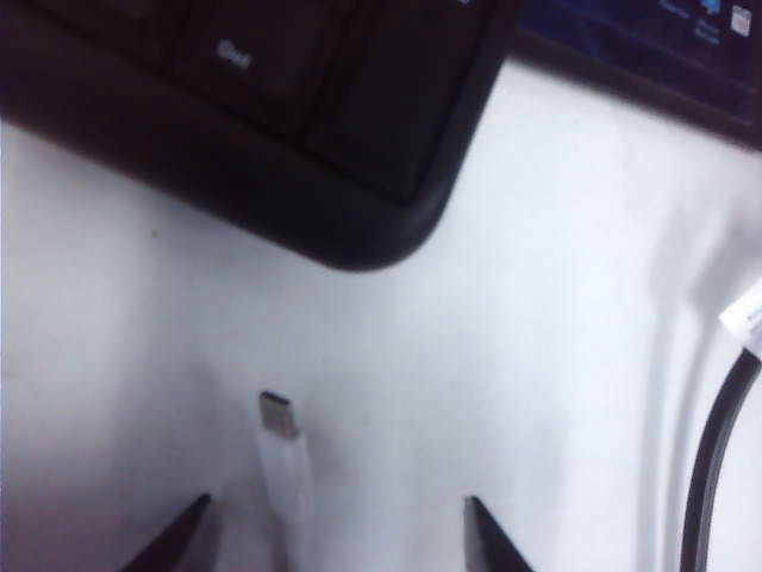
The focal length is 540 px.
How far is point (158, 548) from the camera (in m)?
0.08
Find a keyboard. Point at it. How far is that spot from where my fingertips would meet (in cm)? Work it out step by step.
Where the fingertips would meet: pixel (338, 504), depth ≈ 9.5 cm
Keyboard: pixel (311, 132), depth ≈ 7.6 cm
Forward = object depth − fingertip depth = 7.6 − 9.5 = -1.9 cm
Right of the fingertips ≈ -0.2 cm
Down from the fingertips ≈ -6.0 cm
Straight-line distance = √(forward² + right² + down²) = √((-1.9)² + (-0.2)² + (-6.0)²) = 6.3 cm
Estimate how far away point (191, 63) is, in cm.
6.9
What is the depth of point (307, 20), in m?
0.07
